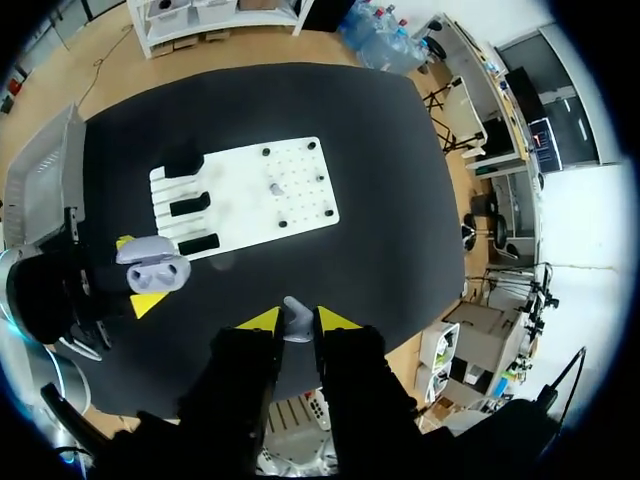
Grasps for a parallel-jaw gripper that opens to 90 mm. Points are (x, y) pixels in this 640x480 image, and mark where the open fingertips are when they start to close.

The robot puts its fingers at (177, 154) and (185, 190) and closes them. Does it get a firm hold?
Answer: Yes

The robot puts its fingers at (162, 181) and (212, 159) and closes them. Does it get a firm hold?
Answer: Yes

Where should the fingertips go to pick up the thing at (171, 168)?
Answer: [[185, 156], [188, 183]]

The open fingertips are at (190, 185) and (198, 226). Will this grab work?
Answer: Yes

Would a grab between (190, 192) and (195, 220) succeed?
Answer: Yes

